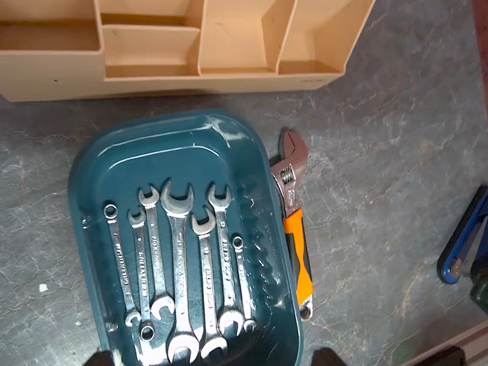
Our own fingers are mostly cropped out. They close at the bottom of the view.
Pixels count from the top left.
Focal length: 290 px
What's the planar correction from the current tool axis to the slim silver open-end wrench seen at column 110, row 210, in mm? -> Left 98mm, then down 47mm.
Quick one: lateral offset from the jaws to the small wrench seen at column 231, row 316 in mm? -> Right 19mm.
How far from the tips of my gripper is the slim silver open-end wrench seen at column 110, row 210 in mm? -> Approx. 211mm.
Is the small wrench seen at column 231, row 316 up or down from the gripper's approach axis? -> Down.
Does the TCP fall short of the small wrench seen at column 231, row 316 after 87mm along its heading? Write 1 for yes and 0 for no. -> 1
